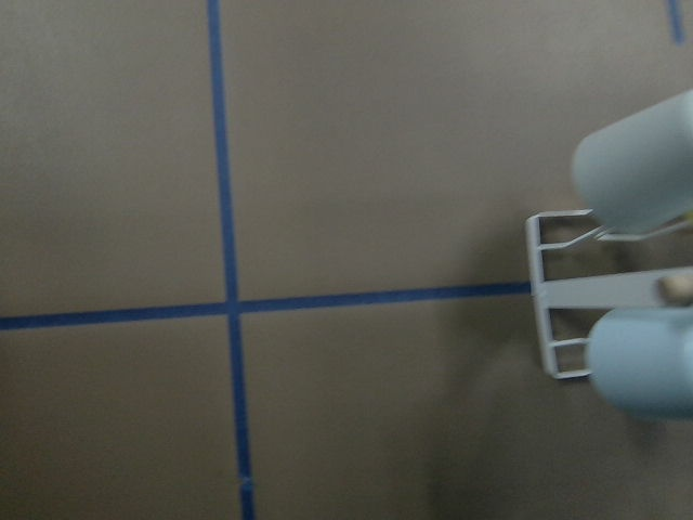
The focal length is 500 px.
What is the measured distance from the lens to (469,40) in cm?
42.6

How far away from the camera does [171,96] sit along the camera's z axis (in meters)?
0.408

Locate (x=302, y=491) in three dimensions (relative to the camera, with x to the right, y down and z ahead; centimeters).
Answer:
(-3.4, 17.6, 38.7)

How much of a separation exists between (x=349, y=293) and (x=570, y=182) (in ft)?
0.679

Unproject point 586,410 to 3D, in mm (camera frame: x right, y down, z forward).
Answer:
(192, 118, 404)

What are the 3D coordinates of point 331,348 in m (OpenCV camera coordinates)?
(-0.012, 0.068, 0.398)

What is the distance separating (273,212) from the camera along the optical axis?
1.328ft

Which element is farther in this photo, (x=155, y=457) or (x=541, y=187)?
(x=541, y=187)

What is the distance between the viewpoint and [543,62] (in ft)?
1.404

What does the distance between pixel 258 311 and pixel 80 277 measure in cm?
14.0

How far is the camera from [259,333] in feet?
1.300

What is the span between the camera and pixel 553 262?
0.414 metres

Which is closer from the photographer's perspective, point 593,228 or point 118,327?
point 118,327

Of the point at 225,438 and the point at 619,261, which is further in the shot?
the point at 619,261

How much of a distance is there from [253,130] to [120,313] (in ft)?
0.587

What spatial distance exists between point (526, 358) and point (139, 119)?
366 mm

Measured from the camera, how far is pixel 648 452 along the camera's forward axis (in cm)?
40.3

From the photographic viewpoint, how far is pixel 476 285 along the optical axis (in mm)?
408

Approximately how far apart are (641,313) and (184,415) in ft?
1.065

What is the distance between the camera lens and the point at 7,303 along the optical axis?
38.8 cm

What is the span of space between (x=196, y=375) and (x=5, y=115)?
0.258 meters
